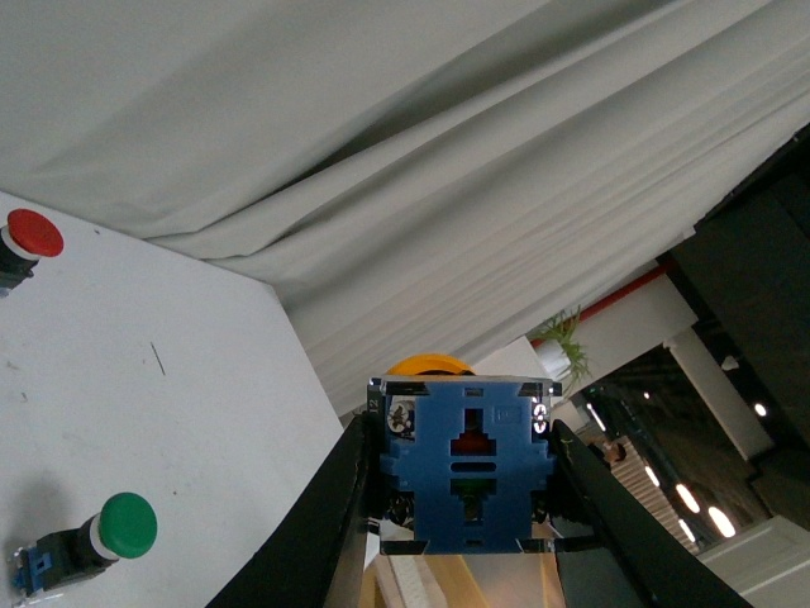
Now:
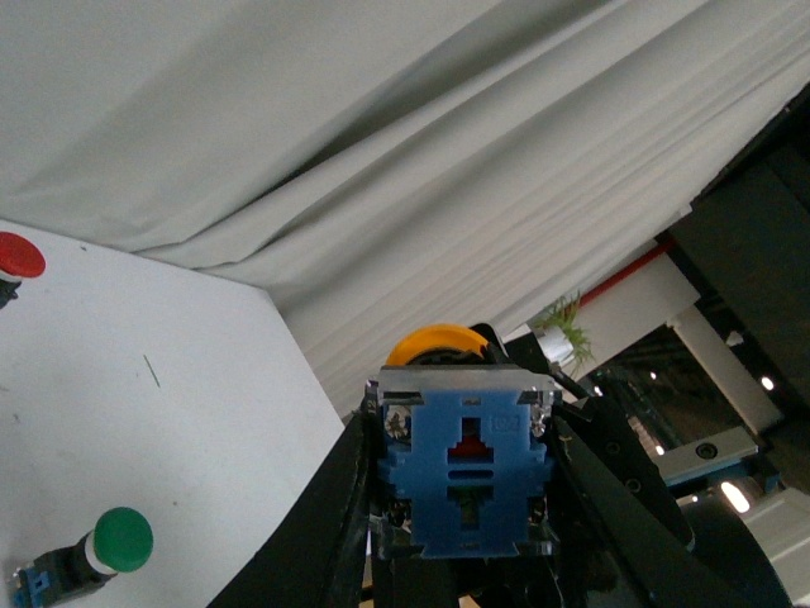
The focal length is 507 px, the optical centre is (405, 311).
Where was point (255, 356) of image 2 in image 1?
[258, 351]
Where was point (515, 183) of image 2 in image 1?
[527, 194]
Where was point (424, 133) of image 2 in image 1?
[442, 139]
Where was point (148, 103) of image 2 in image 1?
[176, 90]
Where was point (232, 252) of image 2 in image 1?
[242, 246]
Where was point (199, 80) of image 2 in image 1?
[228, 71]
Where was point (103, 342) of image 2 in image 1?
[112, 327]
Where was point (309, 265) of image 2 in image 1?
[317, 263]
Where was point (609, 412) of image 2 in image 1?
moved
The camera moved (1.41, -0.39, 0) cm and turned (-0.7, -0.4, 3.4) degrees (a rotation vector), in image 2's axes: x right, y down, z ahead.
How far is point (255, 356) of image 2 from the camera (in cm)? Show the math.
Same point in image 1: (258, 351)
Lens distortion: small
Corrected for the turn = (258, 351) rotated by (0.7, 0.4, -3.4) degrees = (264, 353)
Shift in x = 264 − 255 = 9 px, too small to triangulate
Estimated depth ≈ 73.9 cm
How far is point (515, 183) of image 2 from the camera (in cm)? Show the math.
Same point in image 1: (527, 194)
Lens distortion: small
Corrected for the turn = (527, 194) rotated by (0.7, 0.4, -3.4) degrees = (524, 180)
Shift in x = 524 − 515 = 9 px, too small to triangulate
Estimated depth ≈ 87.8 cm
